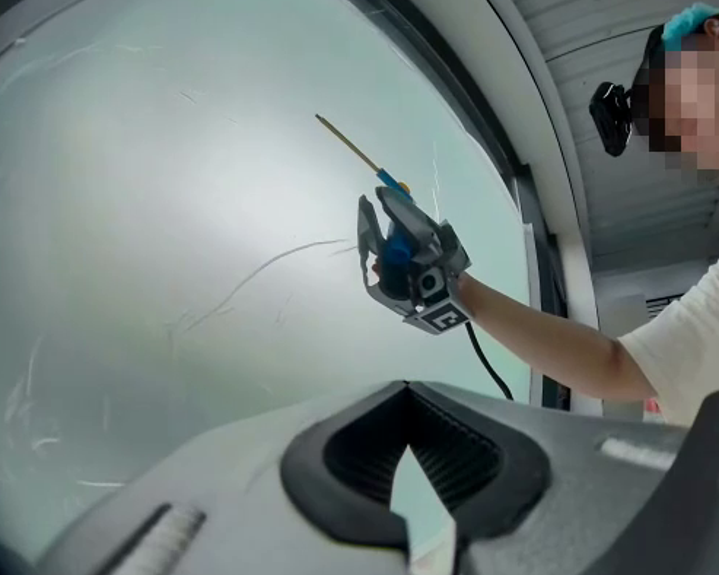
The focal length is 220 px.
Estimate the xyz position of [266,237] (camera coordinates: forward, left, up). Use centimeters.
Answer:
(23.5, 10.3, 5.3)

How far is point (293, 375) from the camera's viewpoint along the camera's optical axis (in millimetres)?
233

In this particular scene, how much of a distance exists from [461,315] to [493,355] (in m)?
0.421

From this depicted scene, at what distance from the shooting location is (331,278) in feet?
0.905

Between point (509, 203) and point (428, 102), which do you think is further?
point (509, 203)

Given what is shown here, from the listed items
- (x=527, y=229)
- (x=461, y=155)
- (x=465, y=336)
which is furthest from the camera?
(x=527, y=229)

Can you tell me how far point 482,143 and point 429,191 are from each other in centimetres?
98.8

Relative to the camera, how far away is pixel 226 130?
212 millimetres

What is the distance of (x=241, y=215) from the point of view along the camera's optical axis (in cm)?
22.0

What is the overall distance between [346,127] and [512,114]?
1294 millimetres

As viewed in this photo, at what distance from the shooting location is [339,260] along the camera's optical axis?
286mm

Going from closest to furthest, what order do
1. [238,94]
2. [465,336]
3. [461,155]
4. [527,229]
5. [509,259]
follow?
[238,94], [465,336], [461,155], [509,259], [527,229]

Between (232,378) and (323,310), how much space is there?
12.0 centimetres

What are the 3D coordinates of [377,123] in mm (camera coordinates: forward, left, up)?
(365, -23, 321)

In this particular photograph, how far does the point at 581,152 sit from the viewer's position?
0.992 meters

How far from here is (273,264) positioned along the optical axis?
0.236 m

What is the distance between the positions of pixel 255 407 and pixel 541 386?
3.479ft

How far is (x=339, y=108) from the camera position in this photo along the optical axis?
0.314 metres

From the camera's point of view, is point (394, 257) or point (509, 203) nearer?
point (394, 257)

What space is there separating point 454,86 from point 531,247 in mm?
987

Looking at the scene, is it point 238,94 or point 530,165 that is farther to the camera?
point 530,165

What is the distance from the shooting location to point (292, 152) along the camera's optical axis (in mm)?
261

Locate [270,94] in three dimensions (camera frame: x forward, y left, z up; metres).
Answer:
(0.244, 0.139, 0.267)
